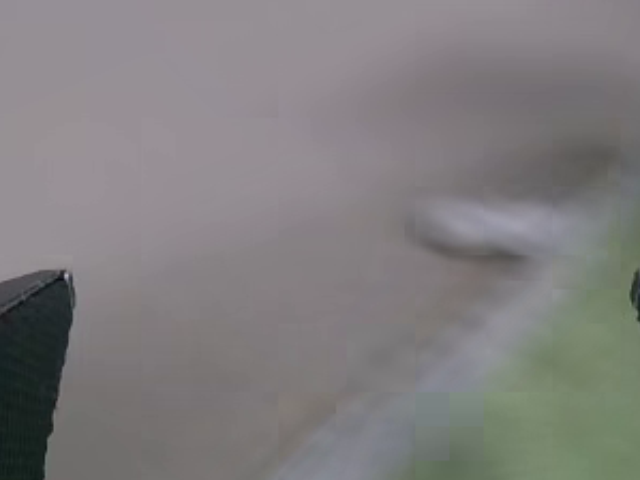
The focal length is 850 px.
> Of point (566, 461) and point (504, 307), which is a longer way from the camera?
point (504, 307)
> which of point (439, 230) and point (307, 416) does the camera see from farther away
point (439, 230)
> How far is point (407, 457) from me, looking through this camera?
0.160 metres
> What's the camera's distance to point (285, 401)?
0.172 metres
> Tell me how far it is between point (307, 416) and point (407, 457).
0.022 metres
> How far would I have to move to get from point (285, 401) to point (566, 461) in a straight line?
0.055 metres
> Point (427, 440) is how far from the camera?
0.162 metres
